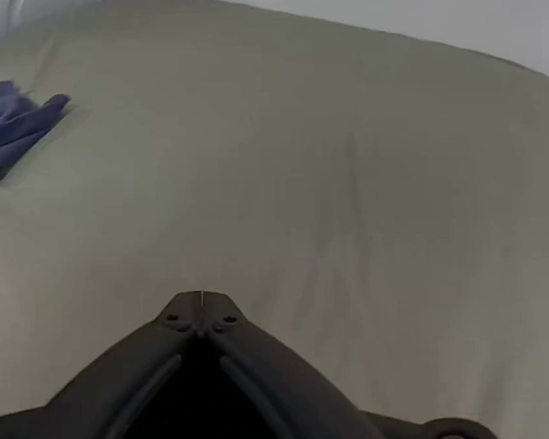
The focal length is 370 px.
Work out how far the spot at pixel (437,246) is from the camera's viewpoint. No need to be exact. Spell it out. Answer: Two hundred ninety-three millimetres
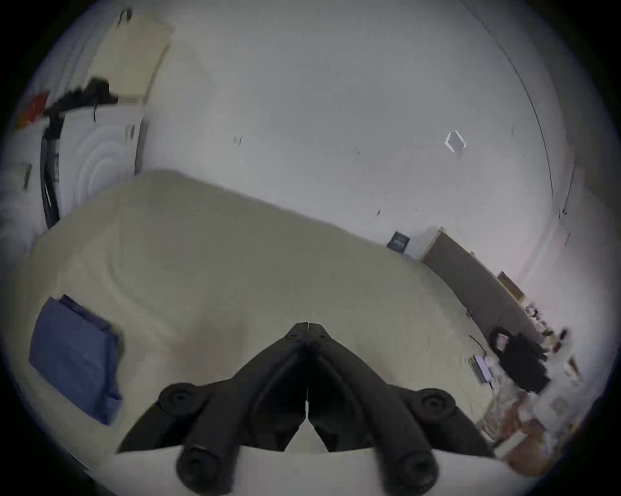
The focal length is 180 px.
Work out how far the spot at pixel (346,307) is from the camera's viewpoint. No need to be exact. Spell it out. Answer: Five hundred fifty millimetres
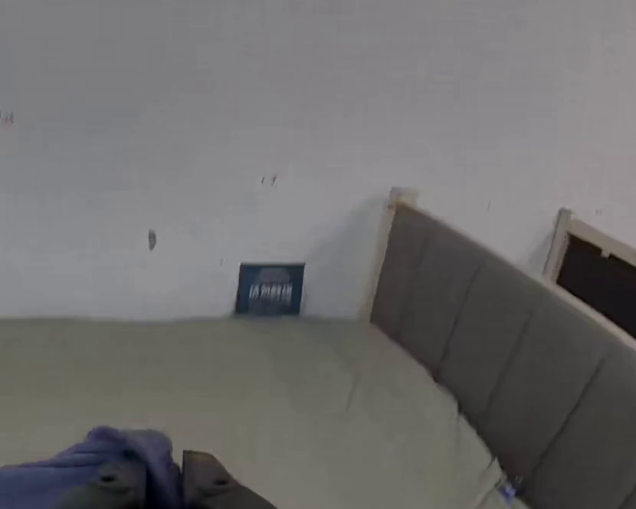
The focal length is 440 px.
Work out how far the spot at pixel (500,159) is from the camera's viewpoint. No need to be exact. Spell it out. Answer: One thousand two hundred ninety-four millimetres
